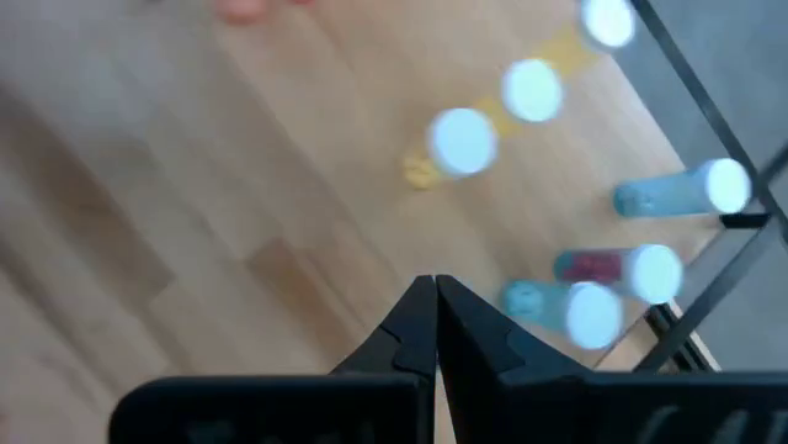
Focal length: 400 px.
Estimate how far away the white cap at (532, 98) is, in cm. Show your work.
Actual size ≈ 2.6 cm
Edges: (532, 59), (532, 121)
Size in pixels = 121 - 59 = 62 px
Distance from the camera = focal length * actual size / size in pixels = 400 * 2.6 / 62 = 16.8 cm
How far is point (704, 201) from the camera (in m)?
0.189
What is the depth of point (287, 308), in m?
0.333
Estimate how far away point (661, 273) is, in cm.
17.4
